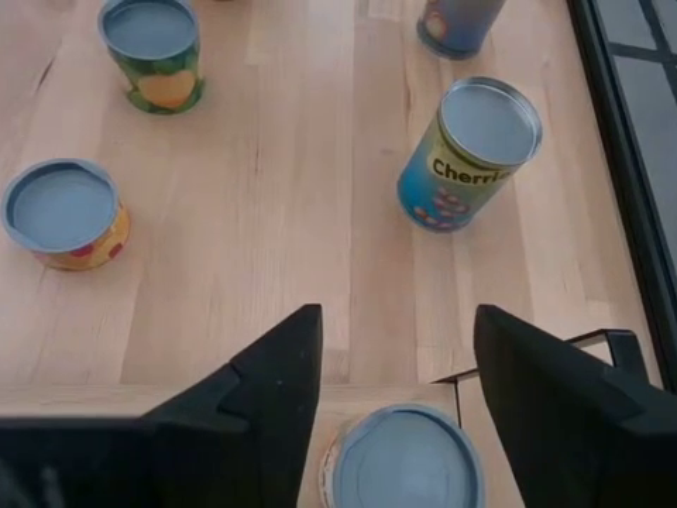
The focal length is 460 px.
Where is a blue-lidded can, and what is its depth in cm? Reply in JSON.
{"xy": [401, 459], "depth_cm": 19.3}
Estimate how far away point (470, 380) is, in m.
0.266
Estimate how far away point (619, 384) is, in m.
0.067
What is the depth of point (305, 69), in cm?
39.5
